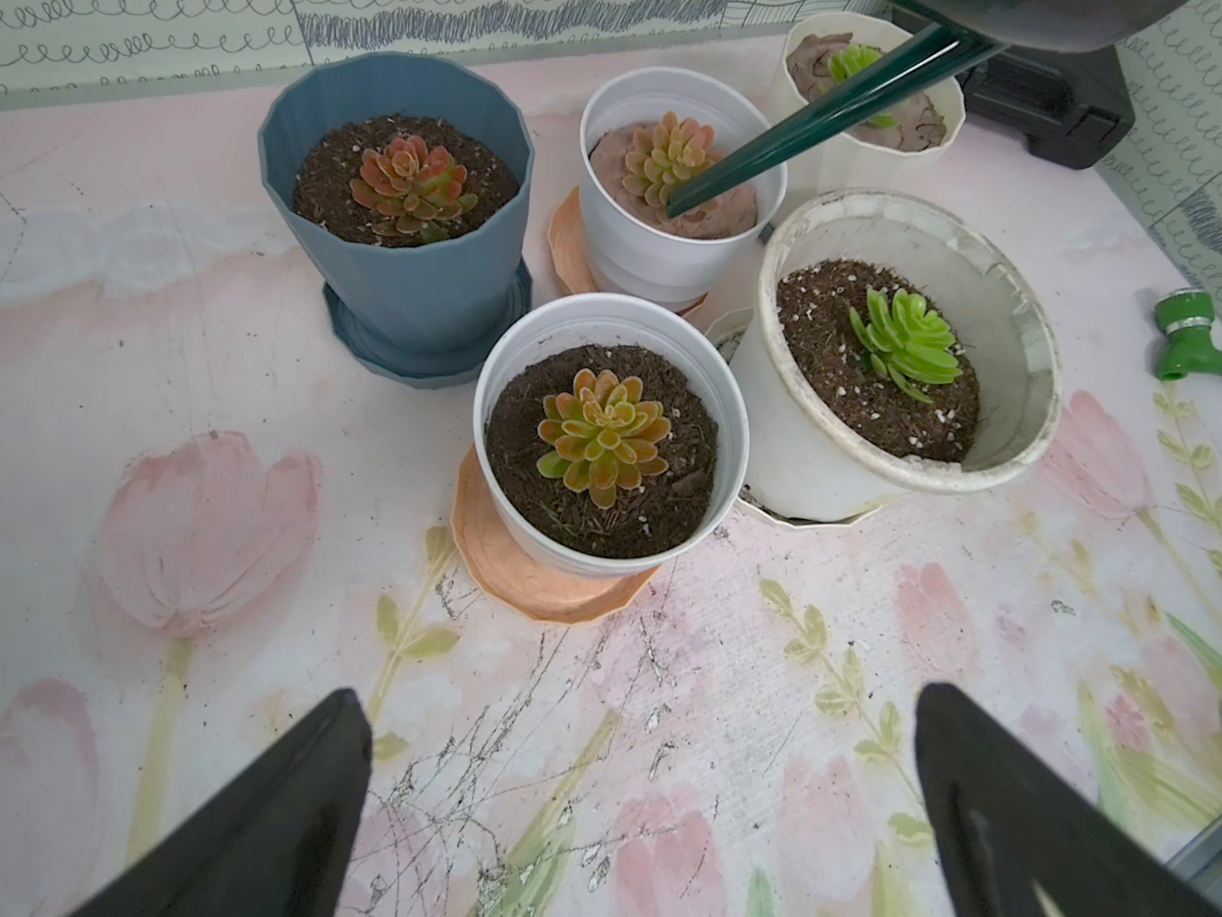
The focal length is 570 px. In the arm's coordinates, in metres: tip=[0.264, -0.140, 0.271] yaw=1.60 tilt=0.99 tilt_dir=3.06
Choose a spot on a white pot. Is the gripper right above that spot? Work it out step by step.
White pot: pixel (660, 252)
Going straight down, the gripper lands at: (571, 732)
Offset right in the image ~ 0.033 m
Offset up in the image ~ 0.224 m
Image right, in the arm's axes = (cos(yaw), sin(yaw)) = (cos(1.60), sin(1.60)) = (-0.029, 1.000)
Image up, in the arm's axes = (-sin(yaw), cos(yaw)) = (-1.000, -0.029)
Move = offset right * image right + offset up * image up = 0.033 * (-0.029, 1.000) + 0.224 * (-1.000, -0.029) = (-0.225, 0.027) m
New position = tip + move = (0.264, -0.140) + (-0.225, 0.027) = (0.039, -0.113) m
Length of the move = sqrt((-0.225)**2 + 0.027**2) = 0.227 m
Lined up (within 0.02 m)? 0.227 >= 0.02, so no
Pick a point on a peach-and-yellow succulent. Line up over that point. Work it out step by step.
Peach-and-yellow succulent: pixel (660, 156)
Going straight down, the gripper lands at: (571, 732)
Offset right in the image ~ 0.030 m
Offset up in the image ~ 0.279 m
Image right, in the arm's axes = (cos(yaw), sin(yaw)) = (cos(1.60), sin(1.60)) = (-0.029, 1.000)
Image up, in the arm's axes = (-sin(yaw), cos(yaw)) = (-1.000, -0.029)
Move = offset right * image right + offset up * image up = 0.030 * (-0.029, 1.000) + 0.279 * (-1.000, -0.029) = (-0.280, 0.022) m
New position = tip + move = (0.264, -0.140) + (-0.280, 0.022) = (-0.016, -0.118) m
Length of the move = sqrt((-0.280)**2 + 0.022**2) = 0.281 m
Lined up before moving (within 0.02 m)? 0.281 >= 0.02, so no
